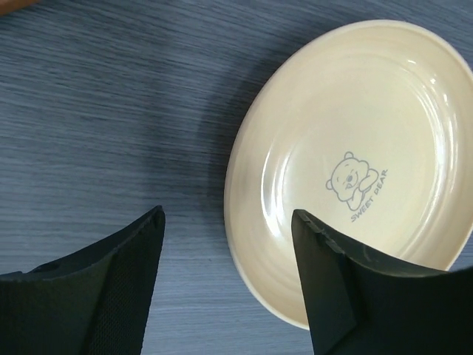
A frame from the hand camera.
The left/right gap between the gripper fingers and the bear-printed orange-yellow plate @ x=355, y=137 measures 8.0 centimetres to the right.
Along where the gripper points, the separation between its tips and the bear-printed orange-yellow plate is 5.7 centimetres.
